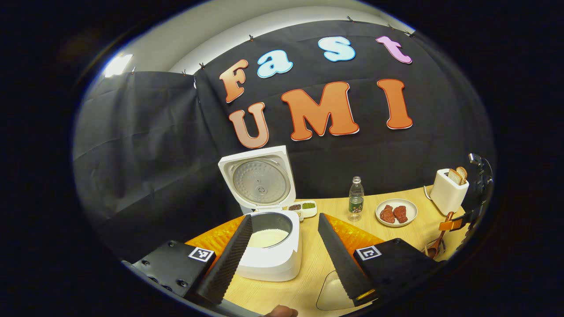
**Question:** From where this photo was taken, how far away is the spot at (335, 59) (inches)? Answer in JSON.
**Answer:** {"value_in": 19}

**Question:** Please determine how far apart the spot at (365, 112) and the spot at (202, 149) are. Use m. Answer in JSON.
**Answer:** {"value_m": 1.06}

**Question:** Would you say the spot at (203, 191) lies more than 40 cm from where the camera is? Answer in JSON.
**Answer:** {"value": true}

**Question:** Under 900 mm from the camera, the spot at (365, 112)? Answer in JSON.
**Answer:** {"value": true}

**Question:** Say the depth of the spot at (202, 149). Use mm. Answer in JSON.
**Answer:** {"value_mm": 927}

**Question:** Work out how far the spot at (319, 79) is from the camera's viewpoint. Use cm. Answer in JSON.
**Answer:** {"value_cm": 57}

